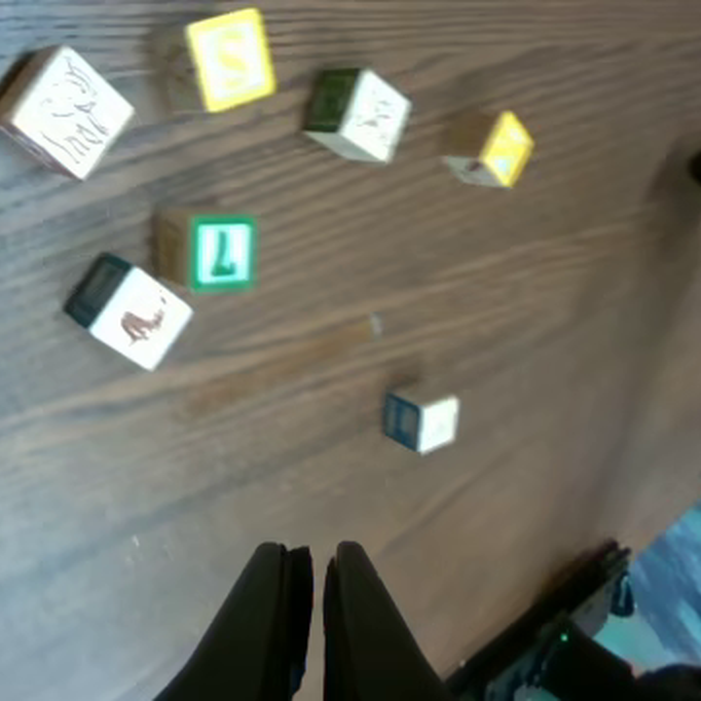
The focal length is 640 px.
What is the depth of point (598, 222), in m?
0.474
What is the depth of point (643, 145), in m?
0.479
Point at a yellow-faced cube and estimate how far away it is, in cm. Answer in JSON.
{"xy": [489, 145], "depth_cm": 32.6}
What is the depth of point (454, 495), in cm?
46.4
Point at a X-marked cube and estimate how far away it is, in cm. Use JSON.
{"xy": [61, 110], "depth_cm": 20.2}
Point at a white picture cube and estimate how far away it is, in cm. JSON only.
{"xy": [359, 108], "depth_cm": 27.3}
